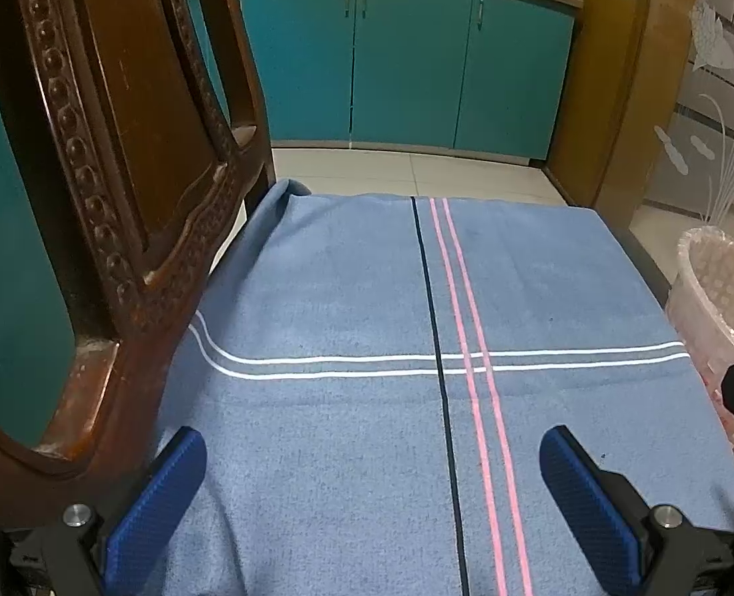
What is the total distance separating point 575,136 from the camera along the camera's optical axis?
4.448 ft

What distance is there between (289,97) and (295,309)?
4.620ft

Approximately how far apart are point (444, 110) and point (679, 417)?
150.3 cm

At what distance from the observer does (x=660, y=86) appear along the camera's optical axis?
2.703 ft

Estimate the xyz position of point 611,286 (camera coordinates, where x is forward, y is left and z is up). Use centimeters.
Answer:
(34.8, -23.7, 1.4)

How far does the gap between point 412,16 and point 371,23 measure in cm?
15.0

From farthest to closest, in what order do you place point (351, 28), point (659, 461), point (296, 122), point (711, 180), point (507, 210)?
point (296, 122) > point (351, 28) > point (711, 180) > point (507, 210) > point (659, 461)

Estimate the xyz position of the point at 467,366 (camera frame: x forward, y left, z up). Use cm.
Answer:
(27.7, -6.9, -4.7)

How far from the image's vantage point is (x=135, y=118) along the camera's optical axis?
0.567 ft

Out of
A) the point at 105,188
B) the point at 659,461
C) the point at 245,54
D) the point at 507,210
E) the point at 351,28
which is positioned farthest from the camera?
the point at 351,28

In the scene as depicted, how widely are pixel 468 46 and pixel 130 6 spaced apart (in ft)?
4.860

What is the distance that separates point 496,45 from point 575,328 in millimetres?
1428

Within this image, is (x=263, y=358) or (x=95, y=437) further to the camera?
(x=263, y=358)

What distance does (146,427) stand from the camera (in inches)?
6.42

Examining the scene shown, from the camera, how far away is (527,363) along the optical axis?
0.914 ft

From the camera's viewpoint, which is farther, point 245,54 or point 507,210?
point 507,210

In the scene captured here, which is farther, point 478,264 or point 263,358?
point 478,264

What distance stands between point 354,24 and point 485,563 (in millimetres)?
1575

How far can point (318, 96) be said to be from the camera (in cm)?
145.1

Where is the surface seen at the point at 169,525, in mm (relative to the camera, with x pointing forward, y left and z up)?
(78, 47, -53)

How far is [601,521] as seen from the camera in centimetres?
6.8

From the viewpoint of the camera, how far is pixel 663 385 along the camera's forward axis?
0.258m

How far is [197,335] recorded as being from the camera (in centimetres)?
24.4
